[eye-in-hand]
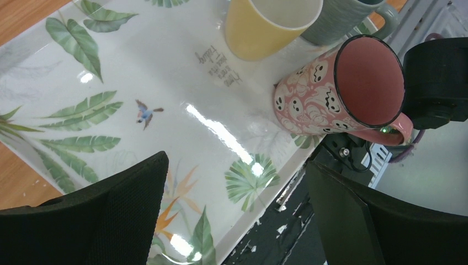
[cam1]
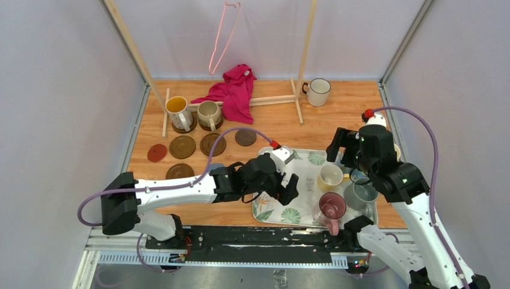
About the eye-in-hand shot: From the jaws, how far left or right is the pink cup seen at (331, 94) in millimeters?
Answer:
right 80
